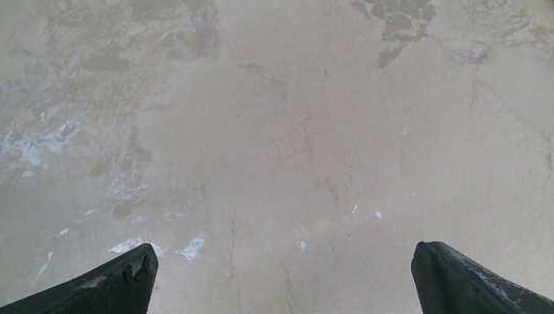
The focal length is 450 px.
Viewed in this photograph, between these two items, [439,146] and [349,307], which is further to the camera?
[439,146]

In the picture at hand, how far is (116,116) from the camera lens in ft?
1.227

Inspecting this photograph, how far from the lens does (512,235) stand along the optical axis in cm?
38.6

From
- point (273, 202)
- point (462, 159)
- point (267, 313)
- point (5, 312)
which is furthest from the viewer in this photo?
point (462, 159)

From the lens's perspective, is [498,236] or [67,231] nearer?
[67,231]

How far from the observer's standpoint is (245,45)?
404mm

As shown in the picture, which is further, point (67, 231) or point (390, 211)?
point (390, 211)

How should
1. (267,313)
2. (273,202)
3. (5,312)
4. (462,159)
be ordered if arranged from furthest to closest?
(462,159) → (273,202) → (267,313) → (5,312)

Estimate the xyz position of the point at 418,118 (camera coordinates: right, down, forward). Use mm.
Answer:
(132, -35, 406)

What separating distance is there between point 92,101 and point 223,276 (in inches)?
6.93

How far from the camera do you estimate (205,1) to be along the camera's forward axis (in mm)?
411

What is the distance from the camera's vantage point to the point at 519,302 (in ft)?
0.294

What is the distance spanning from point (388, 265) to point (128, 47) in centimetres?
28.7

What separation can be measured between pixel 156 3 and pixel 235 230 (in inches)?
8.27

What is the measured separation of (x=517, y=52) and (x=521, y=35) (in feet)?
0.068

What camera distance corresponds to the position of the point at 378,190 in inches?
15.08

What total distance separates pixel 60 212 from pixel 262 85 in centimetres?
19.0

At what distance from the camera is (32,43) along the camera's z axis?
382 mm

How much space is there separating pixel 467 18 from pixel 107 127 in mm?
357

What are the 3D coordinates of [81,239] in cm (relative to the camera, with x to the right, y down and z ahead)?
(-14.6, 6.3, 34.6)

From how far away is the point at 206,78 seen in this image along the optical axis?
1.285ft

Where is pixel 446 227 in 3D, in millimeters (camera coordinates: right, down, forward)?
(151, 63, 381)

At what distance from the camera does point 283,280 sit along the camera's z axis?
1.162ft
